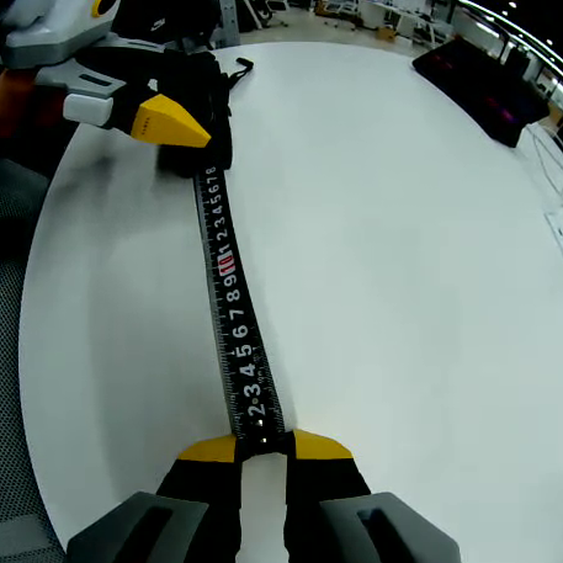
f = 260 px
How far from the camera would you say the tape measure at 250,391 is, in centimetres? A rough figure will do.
About 12 centimetres from the camera.
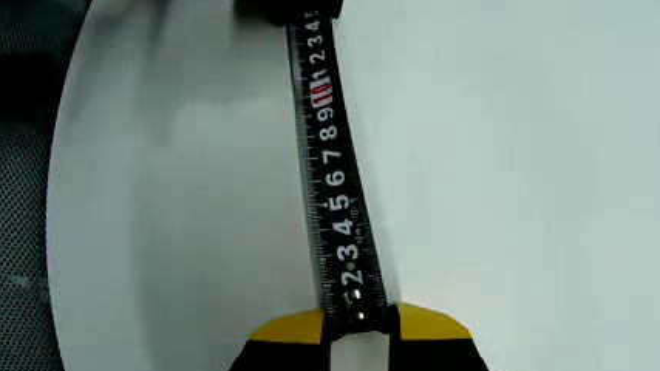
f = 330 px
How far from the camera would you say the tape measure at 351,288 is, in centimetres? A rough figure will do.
About 11 centimetres from the camera.
